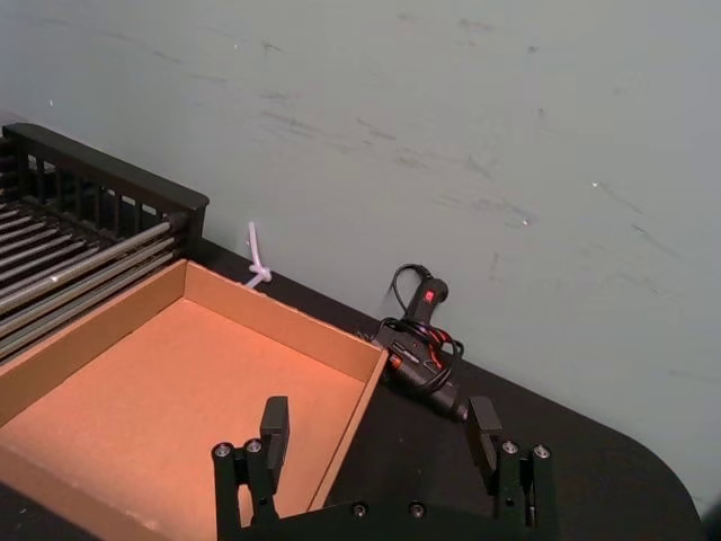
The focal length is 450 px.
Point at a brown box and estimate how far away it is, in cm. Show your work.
Location: (116, 408)
Opposite edges: (33, 348), (331, 484)
Size in pixels = √((331 - 33)² + (484 - 348)²) = 328 px
True size ≈ 20.0 cm
Depth = focal length · true size / size in pixels = 450 · 20.0 / 328 = 27.4 cm
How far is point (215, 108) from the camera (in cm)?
45.2
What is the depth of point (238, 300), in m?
0.39
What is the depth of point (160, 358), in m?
0.34
